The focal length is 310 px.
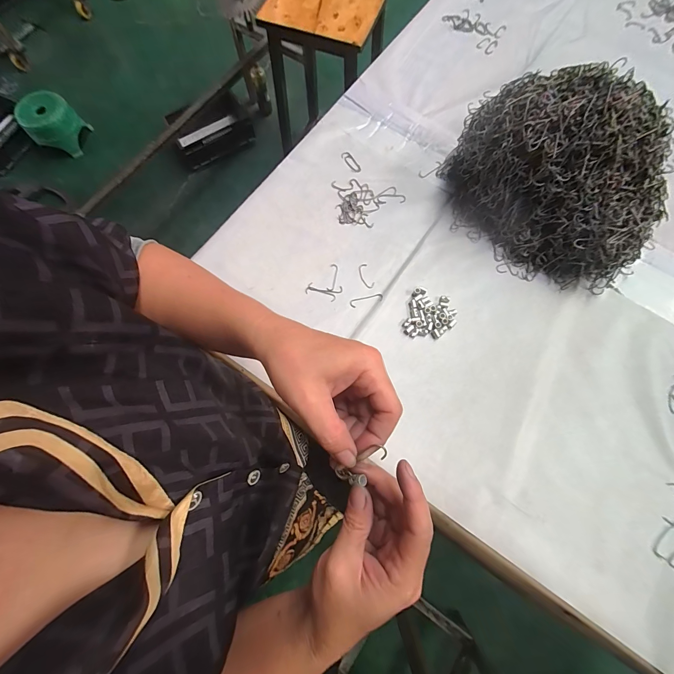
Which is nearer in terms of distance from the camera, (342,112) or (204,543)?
(204,543)

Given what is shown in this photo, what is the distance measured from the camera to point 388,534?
0.221 m

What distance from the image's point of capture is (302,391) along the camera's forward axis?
0.640 feet

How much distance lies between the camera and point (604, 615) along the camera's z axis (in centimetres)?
33.0

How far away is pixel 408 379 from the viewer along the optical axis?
403mm

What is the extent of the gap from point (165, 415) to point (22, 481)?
0.287 feet

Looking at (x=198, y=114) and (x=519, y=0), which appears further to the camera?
(x=198, y=114)

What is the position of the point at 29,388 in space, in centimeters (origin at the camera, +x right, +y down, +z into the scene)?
(-16.6, 2.8, 16.8)

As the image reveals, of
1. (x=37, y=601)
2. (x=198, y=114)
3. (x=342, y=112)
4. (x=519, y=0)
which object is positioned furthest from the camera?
(x=198, y=114)

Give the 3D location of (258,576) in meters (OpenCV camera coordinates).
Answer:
(-0.083, 0.255, 0.332)

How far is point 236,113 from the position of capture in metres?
1.605

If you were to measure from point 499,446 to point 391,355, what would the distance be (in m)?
0.169

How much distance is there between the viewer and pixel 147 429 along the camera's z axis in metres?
0.205

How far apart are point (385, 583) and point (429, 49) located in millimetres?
796

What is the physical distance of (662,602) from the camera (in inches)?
13.14

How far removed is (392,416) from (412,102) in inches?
22.29

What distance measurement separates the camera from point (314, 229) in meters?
0.460

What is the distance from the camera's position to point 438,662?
95.8 cm

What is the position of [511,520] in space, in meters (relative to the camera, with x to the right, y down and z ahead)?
(0.199, 0.210, 0.356)

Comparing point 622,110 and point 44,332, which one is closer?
point 44,332

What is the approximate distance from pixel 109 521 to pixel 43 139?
1957 millimetres

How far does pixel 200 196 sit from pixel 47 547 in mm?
1710

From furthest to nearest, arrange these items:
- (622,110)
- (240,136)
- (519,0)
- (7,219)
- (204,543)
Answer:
1. (240,136)
2. (519,0)
3. (622,110)
4. (204,543)
5. (7,219)
